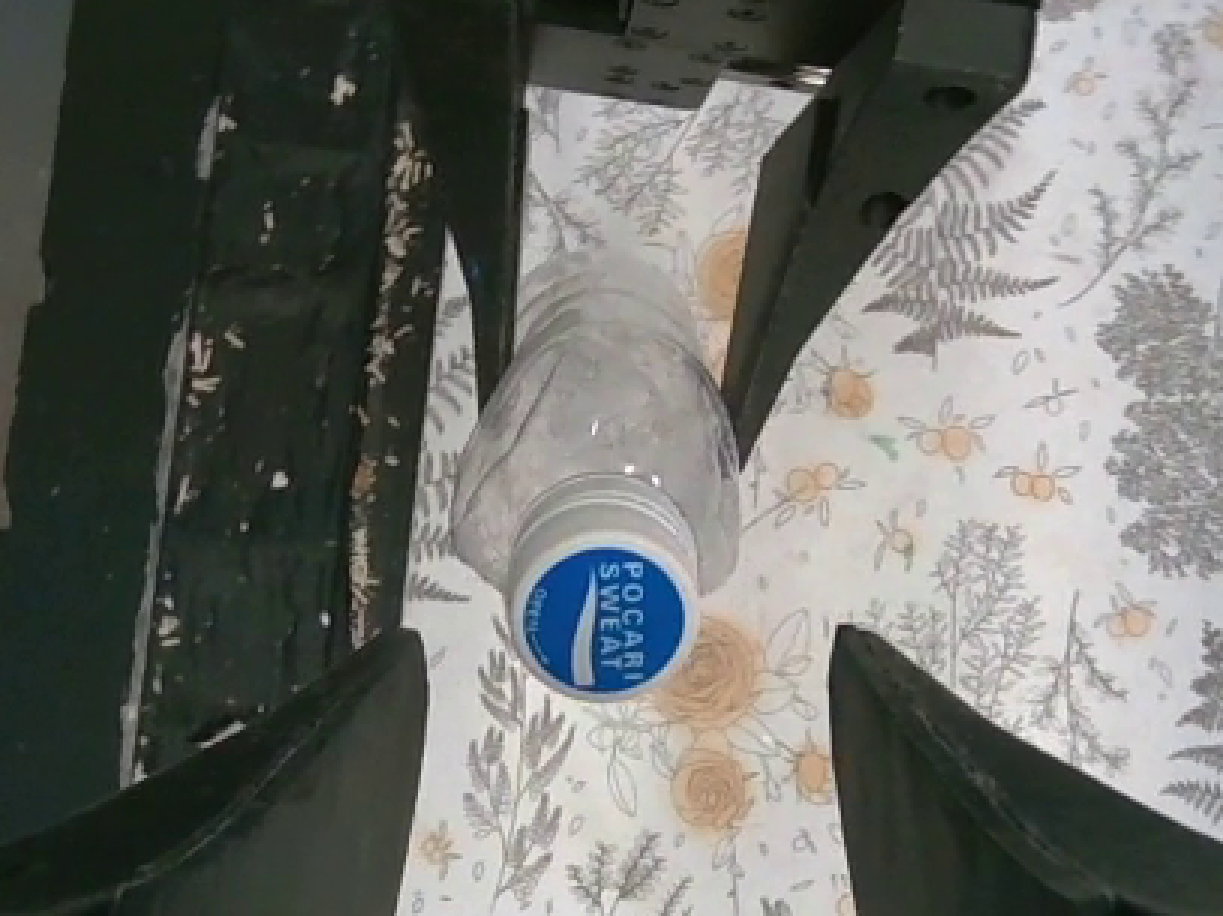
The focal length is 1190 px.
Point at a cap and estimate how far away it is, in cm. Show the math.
Position in the image: (599, 593)
Edges: (602, 476), (602, 698)
Span in the image = 698 - 476 = 222 px
Real span: about 3.6 cm
Depth = focal length * real span / span in the image = 1190 * 3.6 / 222 = 19.3 cm
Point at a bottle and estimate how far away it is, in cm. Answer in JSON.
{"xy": [593, 506], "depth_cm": 18.8}
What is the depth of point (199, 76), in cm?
43.7
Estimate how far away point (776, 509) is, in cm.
43.3
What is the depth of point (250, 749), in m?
0.100
